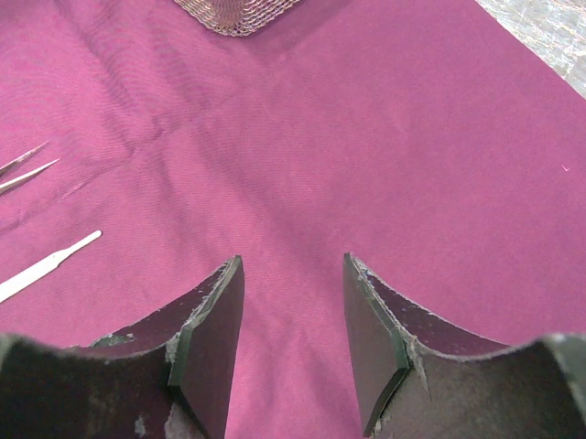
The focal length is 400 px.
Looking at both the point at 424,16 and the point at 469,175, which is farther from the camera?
the point at 424,16

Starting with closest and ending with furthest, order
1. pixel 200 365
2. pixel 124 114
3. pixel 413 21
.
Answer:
pixel 200 365 → pixel 124 114 → pixel 413 21

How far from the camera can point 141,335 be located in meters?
0.077

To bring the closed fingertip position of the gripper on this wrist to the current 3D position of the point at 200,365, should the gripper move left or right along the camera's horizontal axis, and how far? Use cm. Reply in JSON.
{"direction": "left", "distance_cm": 1.8}

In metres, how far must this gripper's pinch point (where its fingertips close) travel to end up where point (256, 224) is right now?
0.129

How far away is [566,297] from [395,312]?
24.9 centimetres

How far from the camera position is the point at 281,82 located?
0.312 metres

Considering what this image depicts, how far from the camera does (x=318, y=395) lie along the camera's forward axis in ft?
0.801

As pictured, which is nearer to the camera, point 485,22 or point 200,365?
point 200,365

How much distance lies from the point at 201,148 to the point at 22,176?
12.5cm

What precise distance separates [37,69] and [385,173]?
0.277 meters

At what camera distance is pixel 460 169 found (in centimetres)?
29.8

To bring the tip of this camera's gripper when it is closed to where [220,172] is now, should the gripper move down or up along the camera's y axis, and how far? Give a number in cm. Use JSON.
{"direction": "up", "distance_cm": 5.1}

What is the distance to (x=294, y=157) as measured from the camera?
293 mm

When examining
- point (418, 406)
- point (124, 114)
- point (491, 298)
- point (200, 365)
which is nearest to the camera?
point (418, 406)

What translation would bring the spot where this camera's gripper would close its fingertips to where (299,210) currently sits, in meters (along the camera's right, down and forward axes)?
(0.005, -0.023, 0.131)

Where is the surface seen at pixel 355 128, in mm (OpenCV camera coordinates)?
(48, -70, 303)

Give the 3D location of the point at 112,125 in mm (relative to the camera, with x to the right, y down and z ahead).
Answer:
(-133, -69, 291)

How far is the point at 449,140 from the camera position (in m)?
0.305

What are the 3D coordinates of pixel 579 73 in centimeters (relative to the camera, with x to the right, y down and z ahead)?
(24.6, -12.5, 33.5)

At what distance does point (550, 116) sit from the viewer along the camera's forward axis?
1.042ft

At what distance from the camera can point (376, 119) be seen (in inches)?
12.09

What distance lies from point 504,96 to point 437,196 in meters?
0.111

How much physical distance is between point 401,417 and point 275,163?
0.239 metres

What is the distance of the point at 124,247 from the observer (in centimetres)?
26.5

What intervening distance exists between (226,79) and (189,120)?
0.046 meters
